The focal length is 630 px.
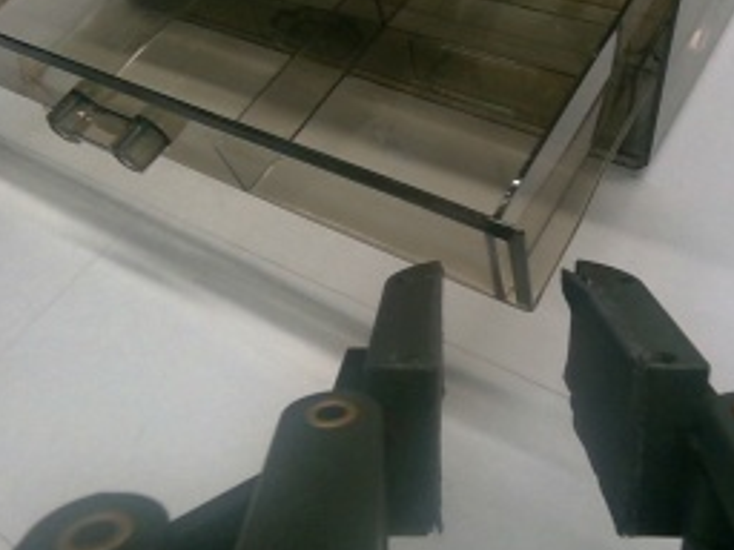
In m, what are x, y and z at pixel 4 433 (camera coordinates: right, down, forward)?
(-0.094, 0.042, 0.178)

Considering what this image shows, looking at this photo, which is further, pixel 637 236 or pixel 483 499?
pixel 637 236

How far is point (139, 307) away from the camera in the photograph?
0.192 metres

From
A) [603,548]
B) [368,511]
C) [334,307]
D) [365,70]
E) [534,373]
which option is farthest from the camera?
[365,70]

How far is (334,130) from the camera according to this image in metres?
0.217

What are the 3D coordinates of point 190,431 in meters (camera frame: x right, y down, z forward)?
(-0.044, 0.040, 0.165)

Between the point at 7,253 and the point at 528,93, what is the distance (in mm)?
175

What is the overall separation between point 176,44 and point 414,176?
129 millimetres

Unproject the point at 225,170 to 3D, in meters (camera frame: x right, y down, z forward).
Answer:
(-0.034, -0.026, 0.159)

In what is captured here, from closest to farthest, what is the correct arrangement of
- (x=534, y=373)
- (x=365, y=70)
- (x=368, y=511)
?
(x=368, y=511) → (x=534, y=373) → (x=365, y=70)

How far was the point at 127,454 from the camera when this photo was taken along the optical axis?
0.544 ft

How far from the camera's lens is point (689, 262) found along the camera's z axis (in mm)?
158

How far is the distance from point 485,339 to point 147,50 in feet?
0.629

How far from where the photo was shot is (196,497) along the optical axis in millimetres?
153

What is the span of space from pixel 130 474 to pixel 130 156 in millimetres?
78

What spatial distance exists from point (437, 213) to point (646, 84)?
0.094 meters

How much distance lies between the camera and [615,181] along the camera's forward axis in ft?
0.583

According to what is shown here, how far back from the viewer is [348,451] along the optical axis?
0.063 m

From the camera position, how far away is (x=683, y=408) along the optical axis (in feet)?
0.220

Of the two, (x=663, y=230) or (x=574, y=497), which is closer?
(x=574, y=497)

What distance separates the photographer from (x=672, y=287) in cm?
15.5

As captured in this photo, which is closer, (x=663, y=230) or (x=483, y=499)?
(x=483, y=499)

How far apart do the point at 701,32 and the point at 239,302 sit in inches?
6.03
